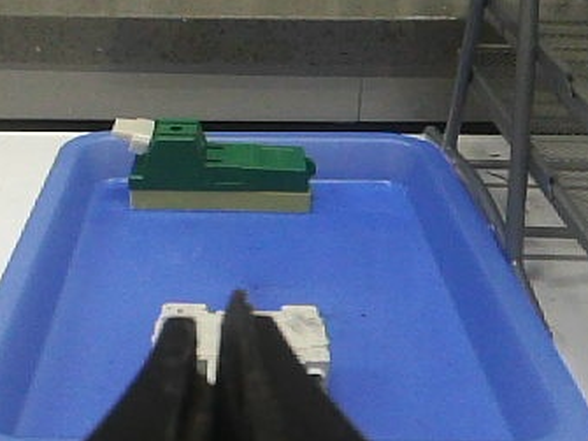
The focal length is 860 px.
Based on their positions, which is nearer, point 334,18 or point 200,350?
point 200,350

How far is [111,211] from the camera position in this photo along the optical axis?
558mm

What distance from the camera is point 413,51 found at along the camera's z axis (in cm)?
67.4

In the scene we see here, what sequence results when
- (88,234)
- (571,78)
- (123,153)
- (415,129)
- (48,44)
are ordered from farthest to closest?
(415,129)
(48,44)
(123,153)
(88,234)
(571,78)

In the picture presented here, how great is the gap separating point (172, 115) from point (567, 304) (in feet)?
1.136

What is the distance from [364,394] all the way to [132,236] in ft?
0.635

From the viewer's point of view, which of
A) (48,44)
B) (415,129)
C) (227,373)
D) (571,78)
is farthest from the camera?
(415,129)

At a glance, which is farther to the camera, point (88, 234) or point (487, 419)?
point (88, 234)

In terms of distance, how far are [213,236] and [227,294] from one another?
2.62 inches

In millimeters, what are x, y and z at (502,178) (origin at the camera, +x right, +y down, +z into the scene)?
(144, -30, 611)

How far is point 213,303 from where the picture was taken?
468mm

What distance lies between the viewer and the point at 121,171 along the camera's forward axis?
59.3 cm

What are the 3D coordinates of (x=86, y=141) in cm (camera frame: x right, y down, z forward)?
(-14.5, -5.5, 59.0)

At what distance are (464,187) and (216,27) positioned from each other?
23.4 centimetres

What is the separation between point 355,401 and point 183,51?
356 mm

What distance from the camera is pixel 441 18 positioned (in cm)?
66.6

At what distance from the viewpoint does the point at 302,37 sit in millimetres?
663

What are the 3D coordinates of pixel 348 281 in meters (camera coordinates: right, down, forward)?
(0.030, 0.035, 0.493)

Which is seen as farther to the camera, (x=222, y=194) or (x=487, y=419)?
(x=222, y=194)

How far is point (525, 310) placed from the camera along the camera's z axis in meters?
0.426

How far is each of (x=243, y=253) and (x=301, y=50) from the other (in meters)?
0.218

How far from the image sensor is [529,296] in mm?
472

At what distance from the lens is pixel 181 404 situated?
0.095 metres
